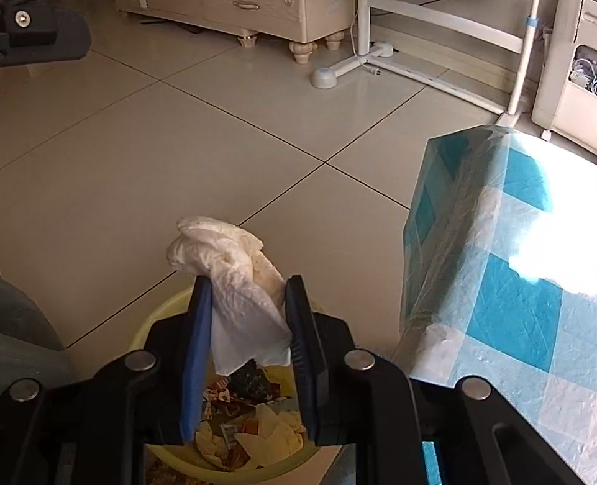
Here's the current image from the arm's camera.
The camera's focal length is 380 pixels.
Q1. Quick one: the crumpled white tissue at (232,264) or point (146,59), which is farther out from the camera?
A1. point (146,59)

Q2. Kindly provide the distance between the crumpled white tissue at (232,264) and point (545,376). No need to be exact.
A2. about 16 cm

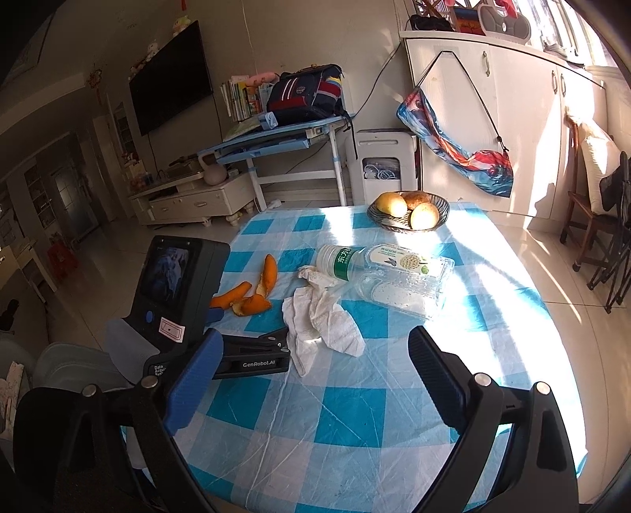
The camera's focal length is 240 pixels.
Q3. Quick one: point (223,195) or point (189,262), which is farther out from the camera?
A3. point (223,195)

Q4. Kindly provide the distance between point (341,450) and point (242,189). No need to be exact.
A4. about 163 cm

